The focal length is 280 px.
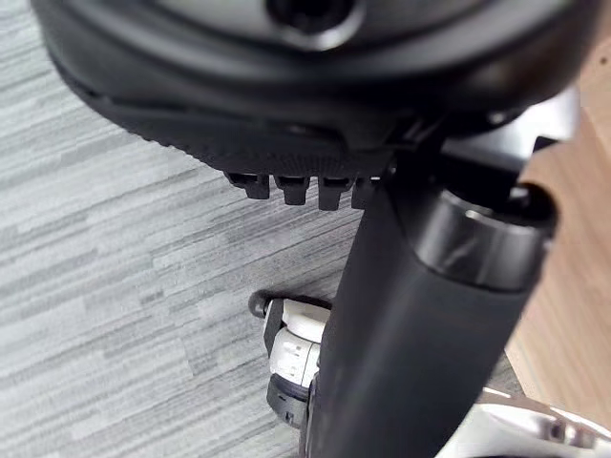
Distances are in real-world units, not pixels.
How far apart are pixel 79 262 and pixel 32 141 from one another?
296mm

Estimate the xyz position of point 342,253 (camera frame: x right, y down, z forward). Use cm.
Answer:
(5.2, 2.0, 60.1)

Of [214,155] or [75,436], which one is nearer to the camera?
[214,155]

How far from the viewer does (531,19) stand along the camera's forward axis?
0.034m

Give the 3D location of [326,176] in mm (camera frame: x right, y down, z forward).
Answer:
(2, -20, 83)

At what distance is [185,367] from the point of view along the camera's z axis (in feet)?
1.833

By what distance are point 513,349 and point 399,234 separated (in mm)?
669

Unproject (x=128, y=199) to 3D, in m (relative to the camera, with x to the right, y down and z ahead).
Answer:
(-0.398, -0.092, 0.597)

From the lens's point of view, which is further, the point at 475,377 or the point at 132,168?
the point at 132,168

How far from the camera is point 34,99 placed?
0.619 metres

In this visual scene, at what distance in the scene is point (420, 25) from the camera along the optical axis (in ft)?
0.119

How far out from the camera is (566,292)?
536 millimetres

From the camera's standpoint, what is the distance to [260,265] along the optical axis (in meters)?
0.591

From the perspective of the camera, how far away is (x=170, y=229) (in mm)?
592

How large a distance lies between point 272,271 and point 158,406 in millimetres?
338

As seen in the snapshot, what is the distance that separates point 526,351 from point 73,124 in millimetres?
1044

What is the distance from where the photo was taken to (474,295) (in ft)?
0.147

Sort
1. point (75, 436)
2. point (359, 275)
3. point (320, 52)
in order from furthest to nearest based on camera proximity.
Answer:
point (75, 436)
point (359, 275)
point (320, 52)

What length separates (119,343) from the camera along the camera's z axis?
55.8 cm

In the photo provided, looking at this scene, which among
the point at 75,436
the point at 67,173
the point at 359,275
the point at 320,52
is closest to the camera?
the point at 320,52

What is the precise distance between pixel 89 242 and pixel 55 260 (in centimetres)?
7.4

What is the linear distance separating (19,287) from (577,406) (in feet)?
3.624
